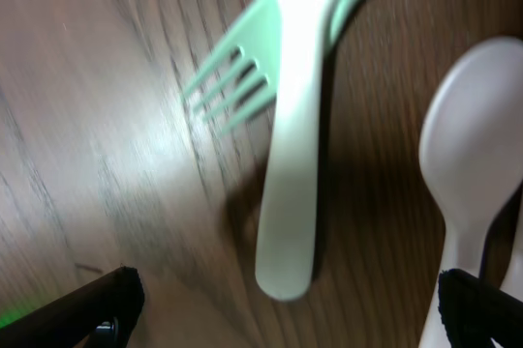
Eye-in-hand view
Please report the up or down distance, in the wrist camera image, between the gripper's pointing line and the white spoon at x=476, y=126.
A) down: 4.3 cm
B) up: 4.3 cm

B

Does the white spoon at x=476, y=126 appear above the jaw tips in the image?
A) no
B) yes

B

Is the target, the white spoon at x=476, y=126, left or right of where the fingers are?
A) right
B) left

A

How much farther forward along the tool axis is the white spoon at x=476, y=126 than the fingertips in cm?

2.3 cm

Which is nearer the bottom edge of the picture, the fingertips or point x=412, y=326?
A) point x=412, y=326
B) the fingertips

A

